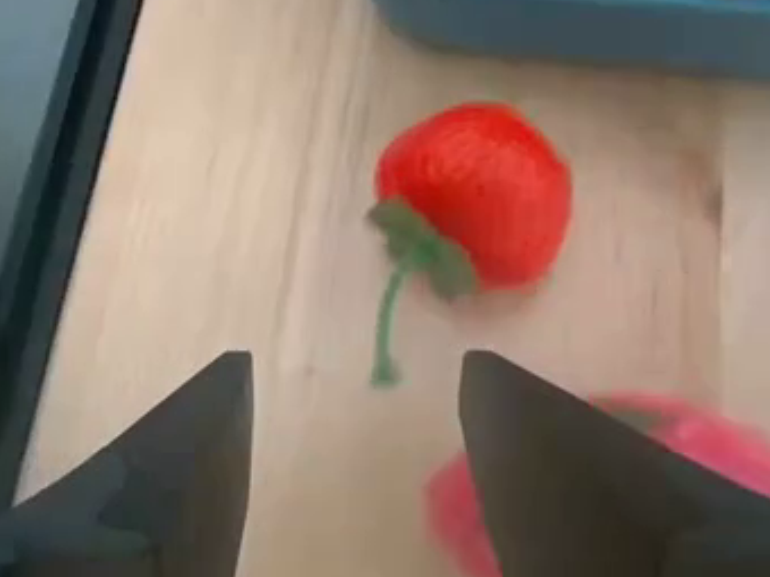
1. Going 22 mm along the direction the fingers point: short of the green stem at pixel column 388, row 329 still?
yes
